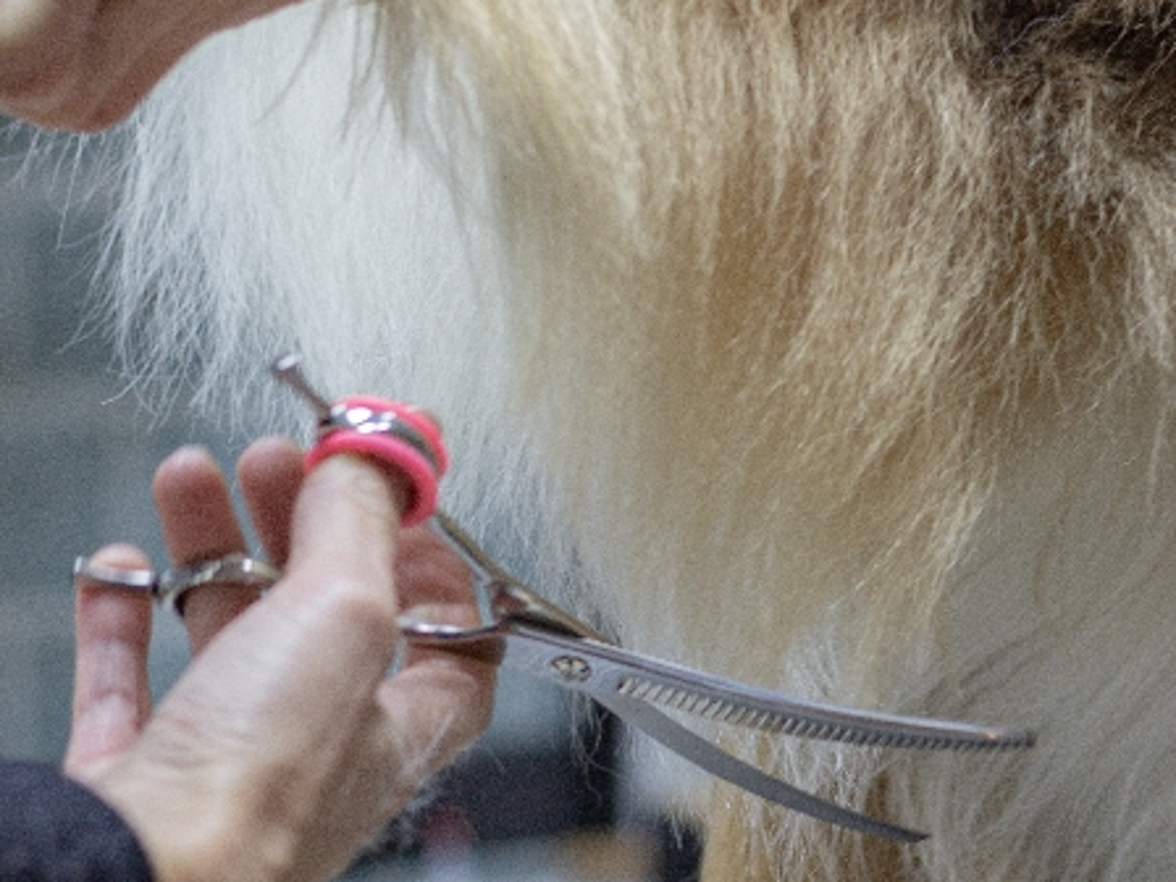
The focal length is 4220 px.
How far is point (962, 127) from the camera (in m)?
0.773
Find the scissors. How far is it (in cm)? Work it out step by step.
Position in the image: (573, 639)
Edges: (72, 565), (1032, 744)
Size in pixels = sqrt((1032 - 72)^2 + (744 - 565)^2) = 977 px
Actual size ≈ 17.5 cm
Distance = focal length * actual size / size in pixels = 4220 * 17.5 / 977 = 75.6 cm
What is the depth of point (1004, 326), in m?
0.793
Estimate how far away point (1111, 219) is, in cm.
79.0
